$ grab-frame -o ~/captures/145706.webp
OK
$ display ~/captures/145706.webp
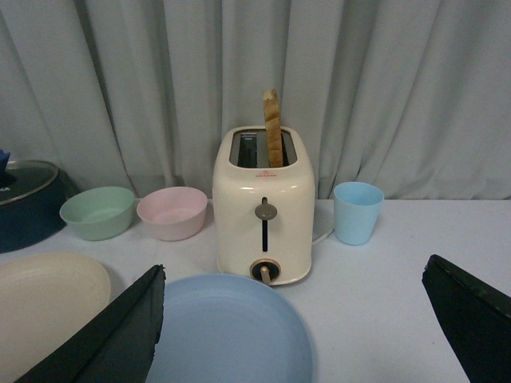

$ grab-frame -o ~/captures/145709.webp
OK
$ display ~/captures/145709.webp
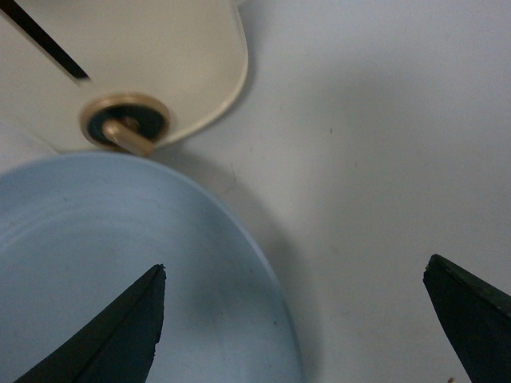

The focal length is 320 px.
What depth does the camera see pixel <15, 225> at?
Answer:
From the viewpoint of this photo, pixel <15, 225> is 18.0 cm away.
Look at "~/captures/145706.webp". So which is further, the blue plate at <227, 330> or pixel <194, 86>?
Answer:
As for the blue plate at <227, 330> and pixel <194, 86>, the farther away is pixel <194, 86>.
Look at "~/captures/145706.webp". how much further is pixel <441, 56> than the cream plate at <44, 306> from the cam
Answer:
The distance from the camera to pixel <441, 56> minus the distance to the cream plate at <44, 306> comes out to 6.4 cm.
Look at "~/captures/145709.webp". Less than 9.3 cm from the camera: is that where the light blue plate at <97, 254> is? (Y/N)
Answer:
N
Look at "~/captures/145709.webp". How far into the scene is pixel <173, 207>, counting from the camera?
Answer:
The depth of pixel <173, 207> is 16.2 cm.
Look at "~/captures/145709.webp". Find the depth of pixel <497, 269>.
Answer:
The distance between the camera and pixel <497, 269> comes out to 15.1 cm.
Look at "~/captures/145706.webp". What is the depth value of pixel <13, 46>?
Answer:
The camera depth at pixel <13, 46> is 47.5 cm.
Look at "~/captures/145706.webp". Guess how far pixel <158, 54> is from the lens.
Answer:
The camera sees pixel <158, 54> at a depth of 47.5 cm.
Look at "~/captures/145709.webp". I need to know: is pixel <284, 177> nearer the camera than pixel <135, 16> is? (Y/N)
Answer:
N
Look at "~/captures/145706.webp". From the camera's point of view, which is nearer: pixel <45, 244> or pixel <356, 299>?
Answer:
Of pixel <45, 244> and pixel <356, 299>, the camera is closer to pixel <356, 299>.
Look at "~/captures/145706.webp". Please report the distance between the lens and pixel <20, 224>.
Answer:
From where the picture was taken, pixel <20, 224> is about 49.0 cm away.
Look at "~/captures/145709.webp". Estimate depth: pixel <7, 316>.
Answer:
The range from the camera to pixel <7, 316> is 16.9 cm.
